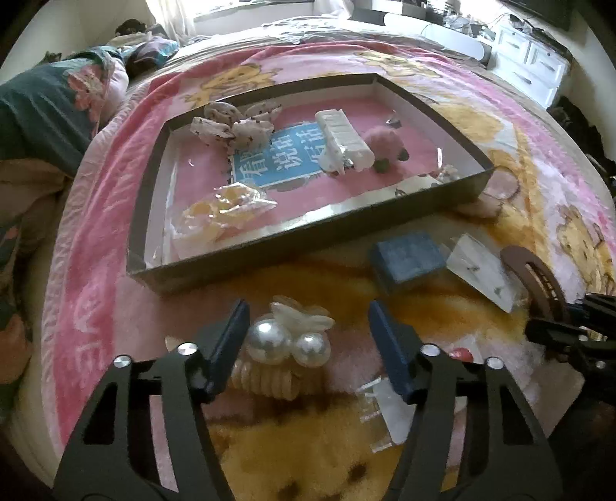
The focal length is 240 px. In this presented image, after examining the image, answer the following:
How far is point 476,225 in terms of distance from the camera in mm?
167

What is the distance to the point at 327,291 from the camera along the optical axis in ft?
0.481

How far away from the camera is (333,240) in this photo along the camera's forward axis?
6.12 inches

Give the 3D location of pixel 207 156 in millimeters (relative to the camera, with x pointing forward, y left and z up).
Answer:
(232, 110, 99)

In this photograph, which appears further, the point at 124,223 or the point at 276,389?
the point at 124,223

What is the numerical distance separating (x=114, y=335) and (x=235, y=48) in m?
0.935

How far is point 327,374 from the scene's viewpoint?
4.68 inches

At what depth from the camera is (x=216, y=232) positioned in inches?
6.55

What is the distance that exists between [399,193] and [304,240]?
0.321ft

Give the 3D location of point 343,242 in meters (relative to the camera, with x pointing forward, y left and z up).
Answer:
(0.162, -0.025, 0.003)

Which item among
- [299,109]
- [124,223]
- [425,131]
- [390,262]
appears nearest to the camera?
[390,262]

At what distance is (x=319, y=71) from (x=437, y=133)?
28.7 cm

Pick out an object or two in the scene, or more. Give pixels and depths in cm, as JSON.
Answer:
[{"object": "white clip", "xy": [345, 137], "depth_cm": 17.2}, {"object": "shallow dark box", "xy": [216, 266], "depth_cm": 13.9}, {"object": "pink toy", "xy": [385, 143], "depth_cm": 18.2}, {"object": "blue box", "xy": [406, 260], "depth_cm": 12.8}]

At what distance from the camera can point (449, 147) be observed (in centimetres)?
19.8

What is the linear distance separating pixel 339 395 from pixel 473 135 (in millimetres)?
347

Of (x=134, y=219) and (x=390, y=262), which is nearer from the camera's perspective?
(x=390, y=262)

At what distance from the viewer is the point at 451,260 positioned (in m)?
0.145

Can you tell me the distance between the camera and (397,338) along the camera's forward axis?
81mm
